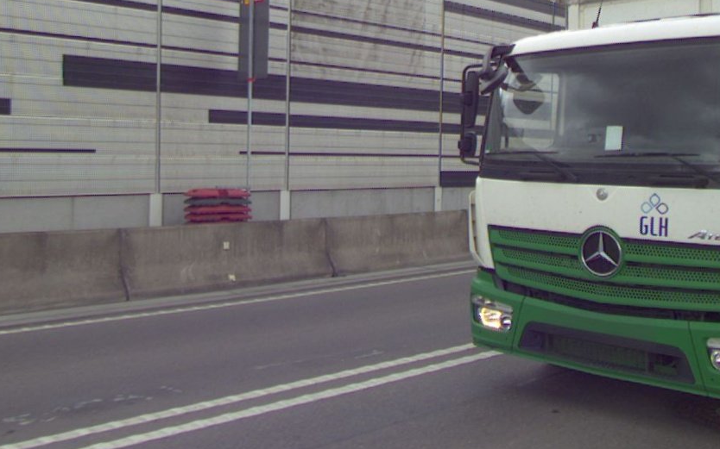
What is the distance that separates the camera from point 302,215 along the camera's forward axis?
46.6 feet

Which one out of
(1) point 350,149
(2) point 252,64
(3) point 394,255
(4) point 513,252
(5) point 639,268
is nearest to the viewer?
(5) point 639,268

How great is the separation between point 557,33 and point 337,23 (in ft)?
28.2

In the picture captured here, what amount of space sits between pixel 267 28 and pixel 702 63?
7.96 metres

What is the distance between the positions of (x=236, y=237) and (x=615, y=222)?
6.75 meters

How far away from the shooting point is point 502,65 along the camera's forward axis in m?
6.06

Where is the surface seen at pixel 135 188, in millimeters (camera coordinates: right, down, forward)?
(-3150, -488, 11779)

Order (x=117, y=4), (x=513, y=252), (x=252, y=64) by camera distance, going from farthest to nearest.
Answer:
(x=252, y=64) → (x=117, y=4) → (x=513, y=252)

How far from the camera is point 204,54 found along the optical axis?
1247cm

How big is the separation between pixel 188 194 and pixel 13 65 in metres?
3.18

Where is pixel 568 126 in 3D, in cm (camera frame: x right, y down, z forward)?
(170, -78, 718)

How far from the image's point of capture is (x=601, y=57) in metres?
6.07

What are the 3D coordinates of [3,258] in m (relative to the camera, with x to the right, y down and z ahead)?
(-3.89, 0.36, 9.09)

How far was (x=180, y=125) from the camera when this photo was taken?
12.2 metres

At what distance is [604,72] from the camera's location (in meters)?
7.21

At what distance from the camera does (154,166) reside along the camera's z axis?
11992mm

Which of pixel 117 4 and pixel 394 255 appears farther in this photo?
pixel 394 255

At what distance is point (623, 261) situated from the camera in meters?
5.61

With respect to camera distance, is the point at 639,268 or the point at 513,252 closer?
the point at 639,268

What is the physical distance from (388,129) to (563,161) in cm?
980

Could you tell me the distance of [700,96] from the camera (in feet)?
22.1

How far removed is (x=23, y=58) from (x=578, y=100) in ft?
22.9

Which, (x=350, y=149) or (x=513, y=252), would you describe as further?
(x=350, y=149)
